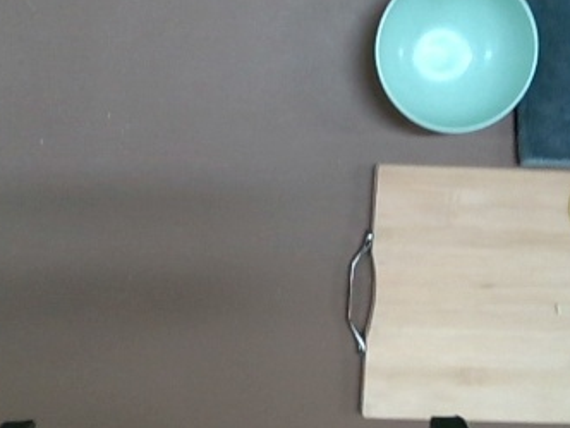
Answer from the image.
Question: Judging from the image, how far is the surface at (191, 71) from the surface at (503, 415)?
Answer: The distance from the surface at (191, 71) to the surface at (503, 415) is 16.8 inches.

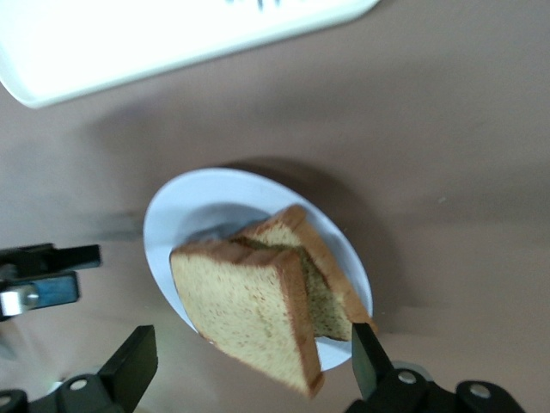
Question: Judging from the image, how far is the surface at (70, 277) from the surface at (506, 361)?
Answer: The distance from the surface at (70, 277) to the surface at (506, 361) is 13.6 inches.

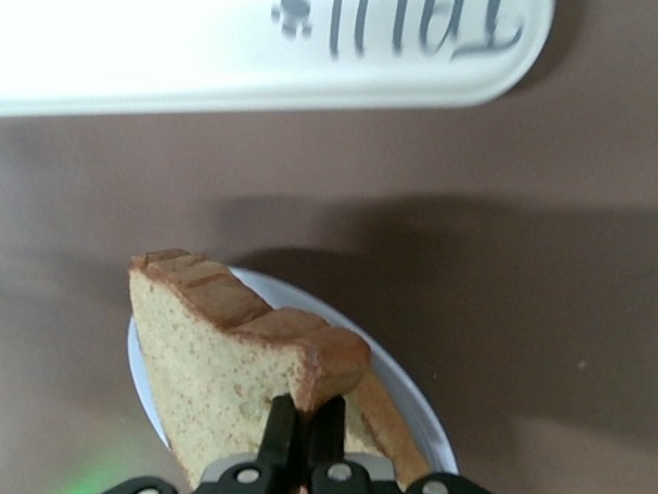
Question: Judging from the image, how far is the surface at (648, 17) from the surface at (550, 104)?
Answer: The distance from the surface at (648, 17) to the surface at (550, 104) is 1.7 inches.

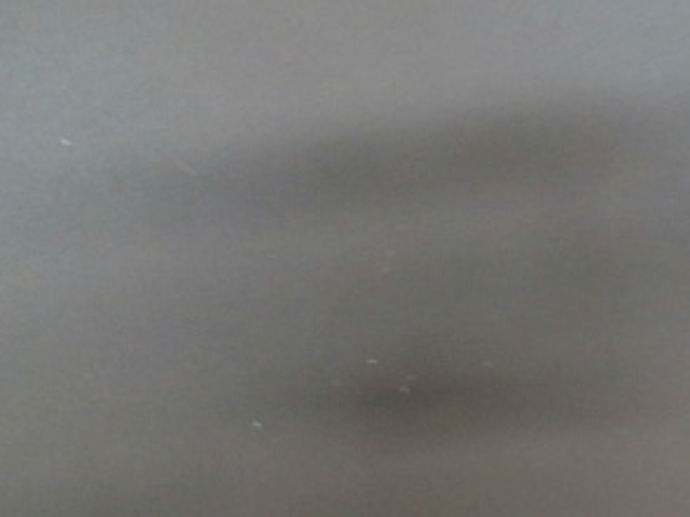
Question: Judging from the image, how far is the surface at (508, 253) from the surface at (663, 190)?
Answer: The distance from the surface at (508, 253) to the surface at (663, 190) is 2.6 inches.

